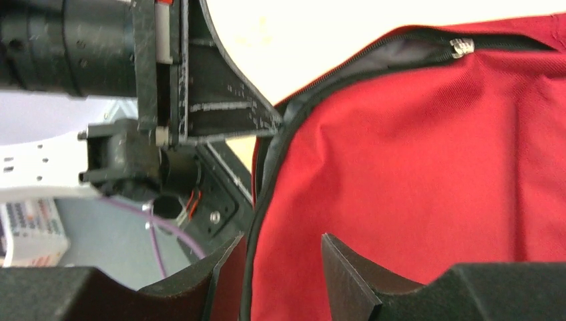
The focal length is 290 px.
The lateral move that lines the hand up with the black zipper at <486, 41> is 0.146 metres right.
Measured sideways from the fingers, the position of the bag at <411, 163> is 0.102 metres right.
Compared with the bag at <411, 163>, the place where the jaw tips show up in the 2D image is lower.
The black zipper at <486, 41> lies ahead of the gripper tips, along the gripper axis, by 0.124 metres.
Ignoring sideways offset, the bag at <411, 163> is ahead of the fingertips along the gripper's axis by 0.086 metres.
